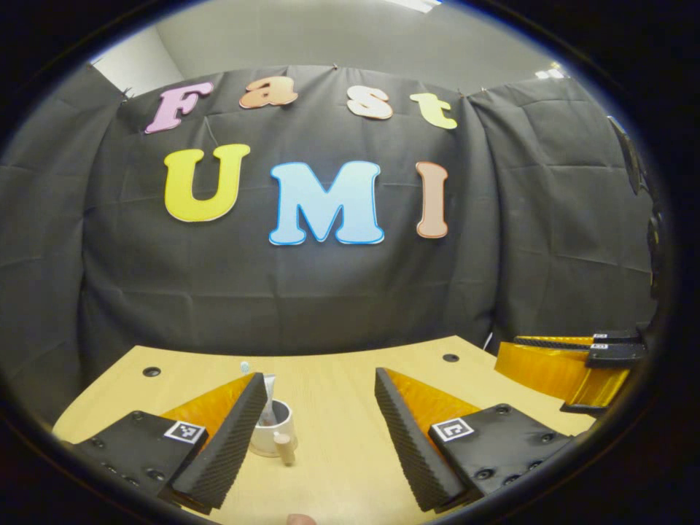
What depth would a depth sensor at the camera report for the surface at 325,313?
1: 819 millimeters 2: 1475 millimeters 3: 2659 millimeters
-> 1
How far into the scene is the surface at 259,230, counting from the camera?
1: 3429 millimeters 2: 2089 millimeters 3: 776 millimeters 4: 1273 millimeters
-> 3
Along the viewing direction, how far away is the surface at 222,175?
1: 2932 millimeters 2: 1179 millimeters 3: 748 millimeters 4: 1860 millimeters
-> 3
